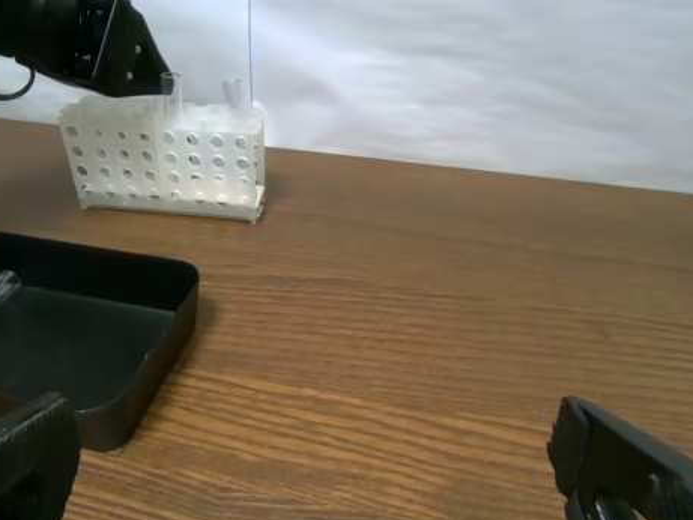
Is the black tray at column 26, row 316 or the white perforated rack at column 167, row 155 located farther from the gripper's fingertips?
the white perforated rack
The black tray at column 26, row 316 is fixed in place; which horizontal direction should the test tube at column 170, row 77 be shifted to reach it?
left
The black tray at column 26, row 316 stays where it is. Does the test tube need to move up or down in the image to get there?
down
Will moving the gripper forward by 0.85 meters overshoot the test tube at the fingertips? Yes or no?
yes
